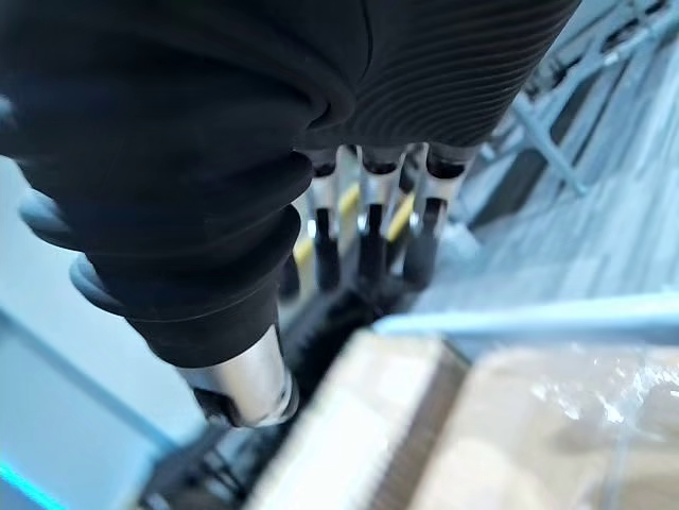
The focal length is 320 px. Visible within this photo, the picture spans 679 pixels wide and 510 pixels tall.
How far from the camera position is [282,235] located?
7.5 cm

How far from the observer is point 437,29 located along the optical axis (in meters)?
0.05

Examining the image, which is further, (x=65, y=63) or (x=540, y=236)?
(x=540, y=236)

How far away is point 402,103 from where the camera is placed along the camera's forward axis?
7.0 centimetres

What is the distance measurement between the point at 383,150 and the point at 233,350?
0.09 m

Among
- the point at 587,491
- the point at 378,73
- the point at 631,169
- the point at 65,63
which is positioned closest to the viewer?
the point at 65,63

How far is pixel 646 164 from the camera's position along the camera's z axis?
3.141 ft

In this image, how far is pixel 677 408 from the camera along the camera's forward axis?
9.5cm

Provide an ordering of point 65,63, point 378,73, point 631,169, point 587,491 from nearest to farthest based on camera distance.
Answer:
point 65,63
point 378,73
point 587,491
point 631,169

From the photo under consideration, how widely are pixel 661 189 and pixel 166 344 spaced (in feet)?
4.02

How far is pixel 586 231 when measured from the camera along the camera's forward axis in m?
0.97

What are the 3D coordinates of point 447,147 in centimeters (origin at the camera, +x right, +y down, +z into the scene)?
(3.6, -3.7, 10.1)

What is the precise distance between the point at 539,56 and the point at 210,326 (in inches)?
3.67

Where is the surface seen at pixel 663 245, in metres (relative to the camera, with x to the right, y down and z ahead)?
(0.770, -0.048, 0.736)

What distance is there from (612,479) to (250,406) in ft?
0.38

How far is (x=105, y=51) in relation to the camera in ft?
0.13

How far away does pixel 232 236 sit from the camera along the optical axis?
61 millimetres

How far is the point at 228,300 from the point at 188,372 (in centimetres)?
4.8

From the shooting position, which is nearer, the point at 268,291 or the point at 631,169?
the point at 268,291

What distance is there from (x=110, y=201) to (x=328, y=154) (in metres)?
0.08

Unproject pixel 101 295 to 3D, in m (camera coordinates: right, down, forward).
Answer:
(-0.045, 0.006, 0.064)

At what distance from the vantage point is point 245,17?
44mm

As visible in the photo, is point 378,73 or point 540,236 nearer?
point 378,73
